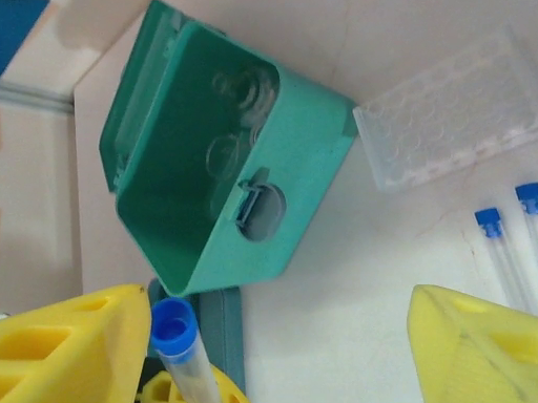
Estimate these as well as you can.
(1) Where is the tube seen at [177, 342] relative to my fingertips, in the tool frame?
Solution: 3.2 cm to the left / 3.6 cm down / 1.9 cm forward
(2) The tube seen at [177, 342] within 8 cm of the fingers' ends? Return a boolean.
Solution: true
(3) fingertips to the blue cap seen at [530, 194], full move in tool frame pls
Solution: 17.2 cm to the right / 7.6 cm down / 17.2 cm forward
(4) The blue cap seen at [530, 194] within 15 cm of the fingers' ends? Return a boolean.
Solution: false
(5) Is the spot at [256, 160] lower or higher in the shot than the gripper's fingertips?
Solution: higher
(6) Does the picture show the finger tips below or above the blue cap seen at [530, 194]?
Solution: below
